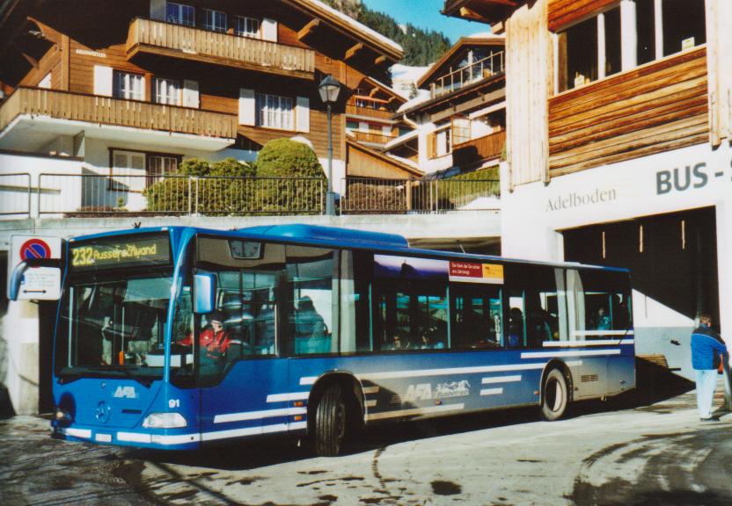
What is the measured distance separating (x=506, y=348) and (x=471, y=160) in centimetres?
3189

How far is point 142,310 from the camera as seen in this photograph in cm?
893

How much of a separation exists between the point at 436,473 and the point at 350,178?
1549cm

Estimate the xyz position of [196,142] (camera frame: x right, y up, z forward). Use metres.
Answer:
(-6.54, 4.27, 31.75)

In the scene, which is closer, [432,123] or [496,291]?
[496,291]

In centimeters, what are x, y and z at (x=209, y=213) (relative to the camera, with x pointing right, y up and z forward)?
(-409, 105, 2155)

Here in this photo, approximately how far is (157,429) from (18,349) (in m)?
9.09

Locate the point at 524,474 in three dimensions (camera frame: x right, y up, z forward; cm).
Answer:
(164, -229, 848)

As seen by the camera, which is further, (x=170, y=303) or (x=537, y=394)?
(x=537, y=394)

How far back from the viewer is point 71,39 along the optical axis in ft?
100

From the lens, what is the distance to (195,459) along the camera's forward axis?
33.0 ft

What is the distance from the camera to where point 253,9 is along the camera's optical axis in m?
34.9

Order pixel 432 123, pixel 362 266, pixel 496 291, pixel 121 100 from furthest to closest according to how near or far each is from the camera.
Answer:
pixel 432 123
pixel 121 100
pixel 496 291
pixel 362 266

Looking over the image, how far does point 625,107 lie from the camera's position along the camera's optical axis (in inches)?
656

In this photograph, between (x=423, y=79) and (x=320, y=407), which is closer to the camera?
(x=320, y=407)

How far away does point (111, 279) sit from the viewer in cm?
939

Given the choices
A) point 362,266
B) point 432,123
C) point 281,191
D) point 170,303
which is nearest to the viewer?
point 170,303

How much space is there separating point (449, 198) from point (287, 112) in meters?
13.6

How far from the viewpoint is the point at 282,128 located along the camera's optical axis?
3544 cm

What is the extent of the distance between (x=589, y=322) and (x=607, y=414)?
1.69m

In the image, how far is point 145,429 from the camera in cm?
859

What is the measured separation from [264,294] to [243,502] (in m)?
2.72

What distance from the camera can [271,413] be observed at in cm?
938
